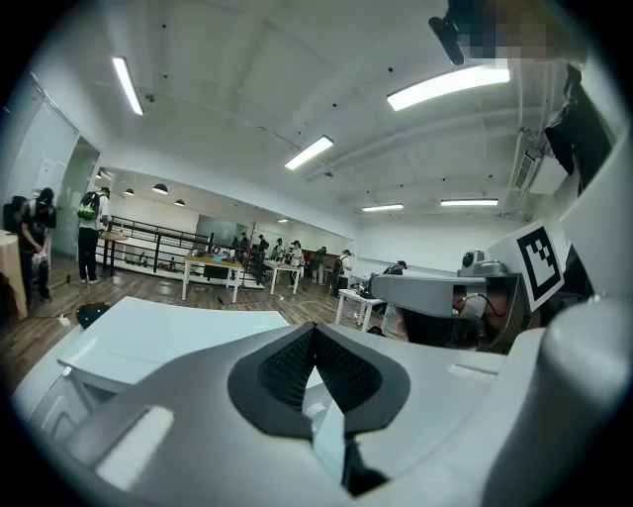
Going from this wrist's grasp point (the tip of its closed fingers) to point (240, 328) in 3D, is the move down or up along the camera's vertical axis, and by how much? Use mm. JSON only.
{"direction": "down", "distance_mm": 124}

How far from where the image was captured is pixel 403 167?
2785 millimetres

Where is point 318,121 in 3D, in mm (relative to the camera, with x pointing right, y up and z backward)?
(38, 2331, -2172)

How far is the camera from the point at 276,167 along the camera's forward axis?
11.686 ft

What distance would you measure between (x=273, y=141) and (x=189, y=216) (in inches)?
132.95

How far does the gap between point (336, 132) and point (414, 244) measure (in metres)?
3.803

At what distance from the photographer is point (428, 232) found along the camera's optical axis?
153.03 inches

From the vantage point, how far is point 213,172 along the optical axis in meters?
2.716

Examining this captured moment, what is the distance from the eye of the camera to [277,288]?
409.1 cm

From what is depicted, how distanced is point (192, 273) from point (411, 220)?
6352 mm

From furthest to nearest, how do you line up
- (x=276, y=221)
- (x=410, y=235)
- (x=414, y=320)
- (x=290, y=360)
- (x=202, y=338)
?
(x=276, y=221) > (x=410, y=235) > (x=202, y=338) > (x=414, y=320) > (x=290, y=360)

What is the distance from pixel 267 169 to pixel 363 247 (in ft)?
13.457

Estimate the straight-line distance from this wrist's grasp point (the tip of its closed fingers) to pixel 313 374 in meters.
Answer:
0.182

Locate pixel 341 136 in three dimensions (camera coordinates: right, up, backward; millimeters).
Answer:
(476, 2210, -2422)

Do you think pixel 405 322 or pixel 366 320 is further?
pixel 366 320

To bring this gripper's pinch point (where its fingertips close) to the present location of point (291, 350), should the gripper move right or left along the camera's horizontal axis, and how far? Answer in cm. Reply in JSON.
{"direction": "left", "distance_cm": 2.3}

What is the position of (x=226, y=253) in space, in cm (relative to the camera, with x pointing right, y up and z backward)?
(-164.2, -2.9, -245.6)

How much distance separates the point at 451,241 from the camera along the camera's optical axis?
337.8 centimetres

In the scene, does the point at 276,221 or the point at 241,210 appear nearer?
the point at 241,210

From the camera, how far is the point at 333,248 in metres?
5.751

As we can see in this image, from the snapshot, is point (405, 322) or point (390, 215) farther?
point (390, 215)

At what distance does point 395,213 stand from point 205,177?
547.0cm

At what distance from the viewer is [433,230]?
3778 millimetres

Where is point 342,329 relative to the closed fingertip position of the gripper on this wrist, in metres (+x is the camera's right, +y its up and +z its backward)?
(0.010, 0.000, 0.015)

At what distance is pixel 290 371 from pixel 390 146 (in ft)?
10.827

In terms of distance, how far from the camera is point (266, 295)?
3303 mm

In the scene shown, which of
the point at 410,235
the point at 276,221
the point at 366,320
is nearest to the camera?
the point at 366,320
